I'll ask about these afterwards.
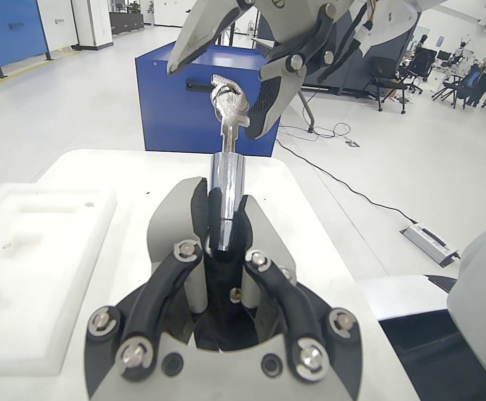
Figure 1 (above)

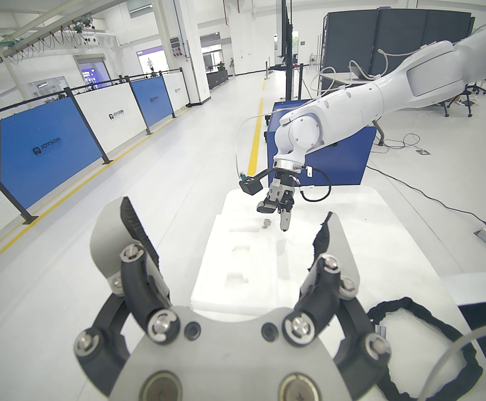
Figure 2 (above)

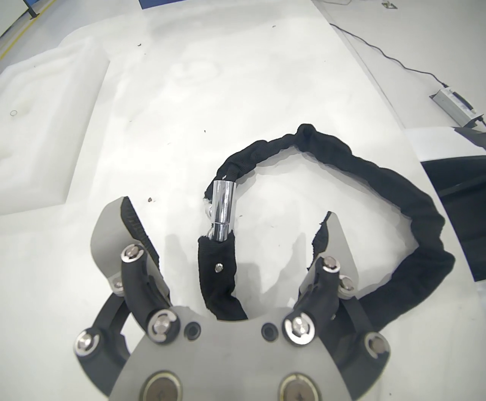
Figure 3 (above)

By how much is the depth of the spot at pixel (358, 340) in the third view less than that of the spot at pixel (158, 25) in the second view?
456.5cm
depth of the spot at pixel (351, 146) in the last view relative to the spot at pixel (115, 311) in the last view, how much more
12.1cm
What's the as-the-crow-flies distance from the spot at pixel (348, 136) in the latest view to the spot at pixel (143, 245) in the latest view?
23.0cm
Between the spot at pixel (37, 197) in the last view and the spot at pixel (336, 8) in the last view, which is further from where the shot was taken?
the spot at pixel (336, 8) in the last view
